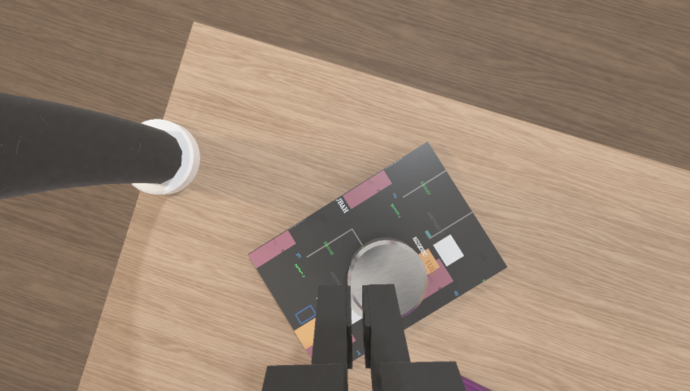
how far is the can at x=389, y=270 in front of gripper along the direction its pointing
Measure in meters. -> Roughly 0.205 m
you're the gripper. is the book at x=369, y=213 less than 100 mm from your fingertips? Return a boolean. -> False
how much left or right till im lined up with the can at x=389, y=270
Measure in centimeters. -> Right 4.4 cm
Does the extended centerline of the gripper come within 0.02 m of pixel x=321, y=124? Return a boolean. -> False
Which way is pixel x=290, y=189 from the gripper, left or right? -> Left
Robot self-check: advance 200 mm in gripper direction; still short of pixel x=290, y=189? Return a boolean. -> True
